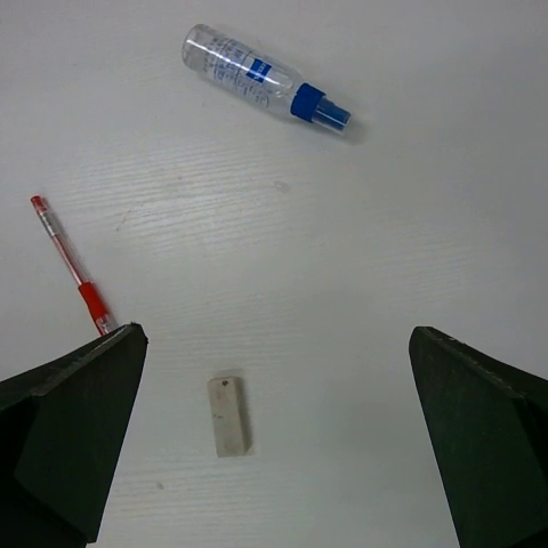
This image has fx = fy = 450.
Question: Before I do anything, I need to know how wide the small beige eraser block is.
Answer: 2.2 cm

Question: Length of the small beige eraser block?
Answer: 5.5 cm

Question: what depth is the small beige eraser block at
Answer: 31.2 cm

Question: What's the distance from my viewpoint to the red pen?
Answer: 33.8 cm

